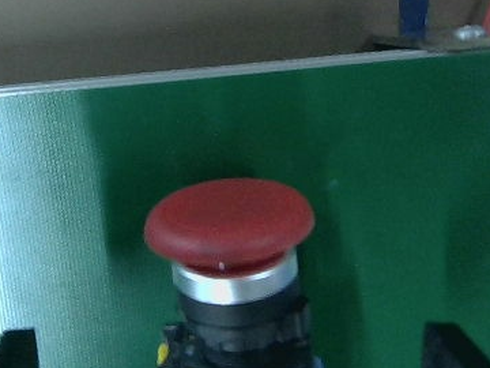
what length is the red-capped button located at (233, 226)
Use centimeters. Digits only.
4.0
